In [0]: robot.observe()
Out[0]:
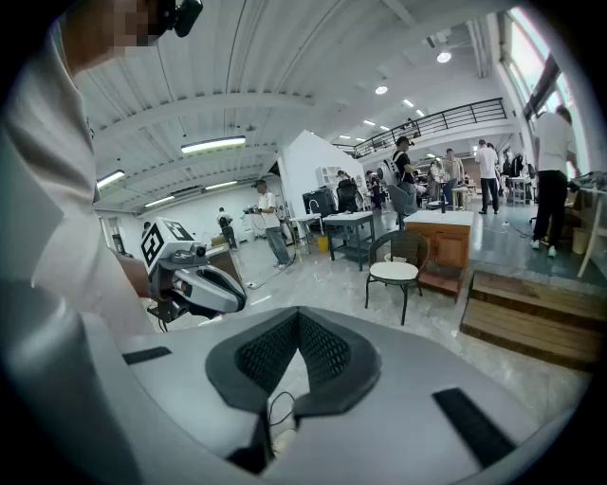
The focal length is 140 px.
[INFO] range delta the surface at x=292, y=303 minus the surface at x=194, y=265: 4.7 ft
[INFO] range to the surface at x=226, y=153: 10.4 ft
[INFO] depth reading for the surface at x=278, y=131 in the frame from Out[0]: 9.4 ft
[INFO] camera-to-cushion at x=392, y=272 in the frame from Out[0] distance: 3.6 ft
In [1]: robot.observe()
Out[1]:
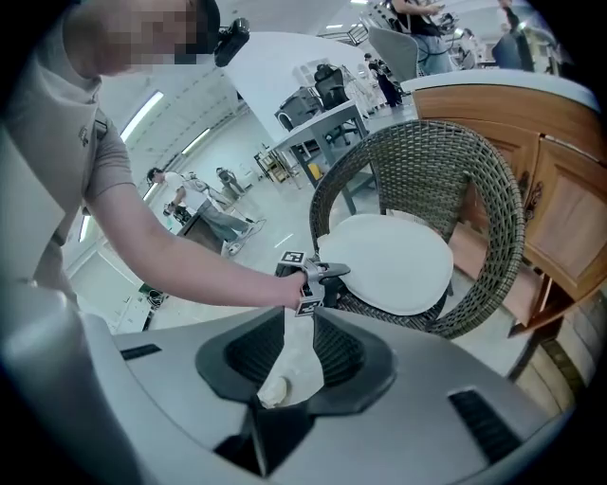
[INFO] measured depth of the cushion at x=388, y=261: 1.2 ft
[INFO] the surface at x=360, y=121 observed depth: 2.6 ft
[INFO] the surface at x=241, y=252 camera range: 6.2 ft
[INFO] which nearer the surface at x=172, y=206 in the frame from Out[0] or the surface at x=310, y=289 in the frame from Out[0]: the surface at x=310, y=289 in the frame from Out[0]
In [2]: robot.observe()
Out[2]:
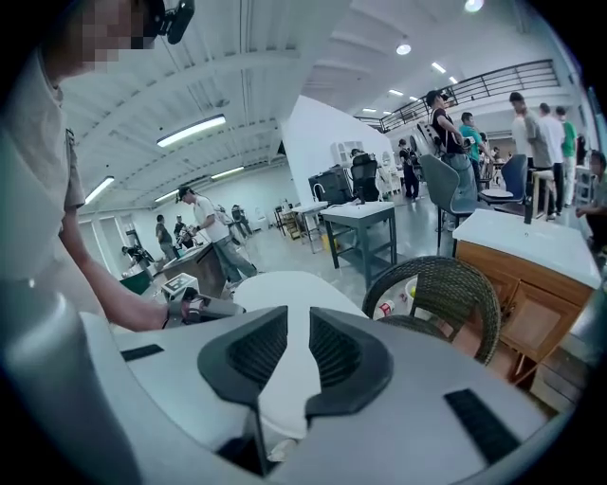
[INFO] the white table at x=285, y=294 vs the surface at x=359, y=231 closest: the white table at x=285, y=294
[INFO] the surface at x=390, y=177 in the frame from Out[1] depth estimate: 1.2 ft
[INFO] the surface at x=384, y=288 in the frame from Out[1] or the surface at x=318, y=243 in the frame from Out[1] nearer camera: the surface at x=384, y=288 in the frame from Out[1]
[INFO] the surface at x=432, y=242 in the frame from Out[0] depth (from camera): 3.3 ft
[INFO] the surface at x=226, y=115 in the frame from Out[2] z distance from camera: 6.6 ft
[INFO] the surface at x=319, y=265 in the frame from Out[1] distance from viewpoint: 1.2 ft
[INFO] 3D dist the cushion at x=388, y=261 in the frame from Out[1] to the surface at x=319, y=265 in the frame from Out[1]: 0.6 ft
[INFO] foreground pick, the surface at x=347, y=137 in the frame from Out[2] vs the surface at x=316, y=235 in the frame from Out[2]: the surface at x=316, y=235 in the frame from Out[2]
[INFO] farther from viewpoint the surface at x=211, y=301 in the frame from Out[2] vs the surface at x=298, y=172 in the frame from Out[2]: the surface at x=298, y=172 in the frame from Out[2]
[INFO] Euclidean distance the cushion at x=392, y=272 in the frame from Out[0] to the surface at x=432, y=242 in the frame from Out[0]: 1.5 ft
